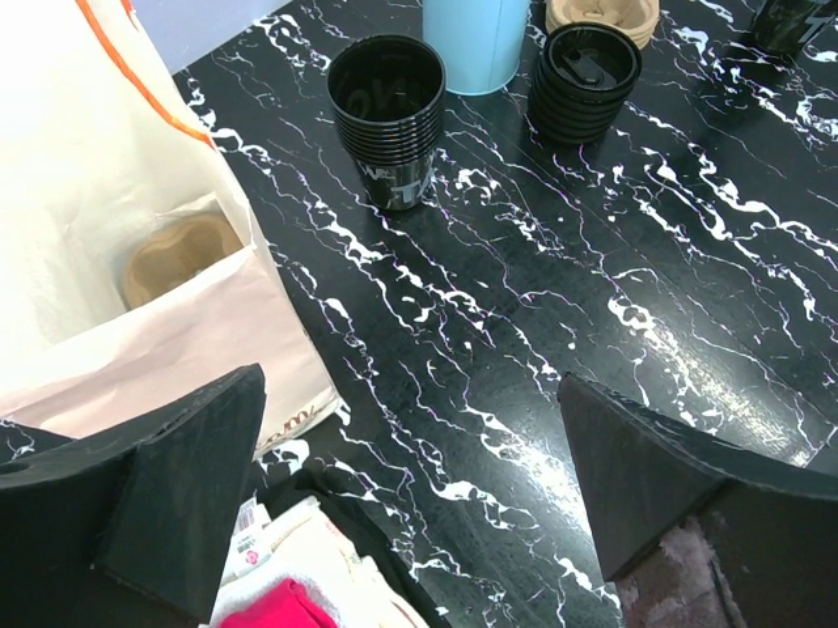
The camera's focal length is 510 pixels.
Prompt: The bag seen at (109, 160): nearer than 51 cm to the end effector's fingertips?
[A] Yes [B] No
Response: [A] Yes

